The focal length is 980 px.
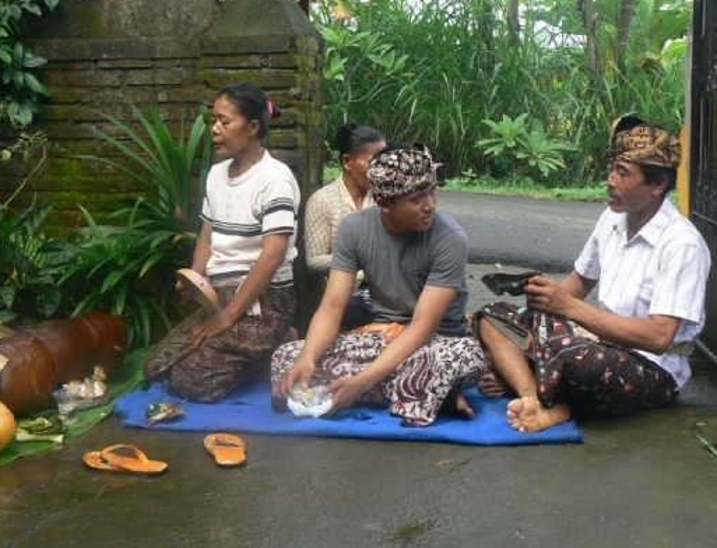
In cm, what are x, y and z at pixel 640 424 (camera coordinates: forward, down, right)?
(412, 64, 119)

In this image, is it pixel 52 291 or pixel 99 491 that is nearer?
pixel 99 491

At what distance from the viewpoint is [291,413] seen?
4.29 meters

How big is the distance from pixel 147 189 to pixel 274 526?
9.35 ft

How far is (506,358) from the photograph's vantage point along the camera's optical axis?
432 cm

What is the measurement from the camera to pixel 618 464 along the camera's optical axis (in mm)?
3681

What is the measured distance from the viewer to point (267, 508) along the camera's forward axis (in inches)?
133

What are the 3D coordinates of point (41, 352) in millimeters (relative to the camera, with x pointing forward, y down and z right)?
(4497, 361, -1449)

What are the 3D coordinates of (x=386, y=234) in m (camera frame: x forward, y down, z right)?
(4.31, -0.18, 0.12)

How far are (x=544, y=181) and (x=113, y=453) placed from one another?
881 centimetres

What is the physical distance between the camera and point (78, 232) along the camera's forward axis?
17.7 ft

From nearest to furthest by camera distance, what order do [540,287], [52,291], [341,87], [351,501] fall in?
[351,501] → [540,287] → [52,291] → [341,87]

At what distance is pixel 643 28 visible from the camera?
509 inches

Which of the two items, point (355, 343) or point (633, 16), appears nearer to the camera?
point (355, 343)

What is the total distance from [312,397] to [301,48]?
2012 millimetres

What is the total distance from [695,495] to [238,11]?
11.3ft

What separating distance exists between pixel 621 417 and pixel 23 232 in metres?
3.28

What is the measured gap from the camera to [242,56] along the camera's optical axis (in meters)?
5.25

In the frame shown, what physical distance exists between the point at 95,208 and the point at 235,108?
1.48m

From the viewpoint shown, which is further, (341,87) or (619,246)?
(341,87)

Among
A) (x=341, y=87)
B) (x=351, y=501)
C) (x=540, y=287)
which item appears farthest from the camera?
(x=341, y=87)

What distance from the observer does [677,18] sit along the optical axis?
1314 cm

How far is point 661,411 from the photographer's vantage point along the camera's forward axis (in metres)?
4.27
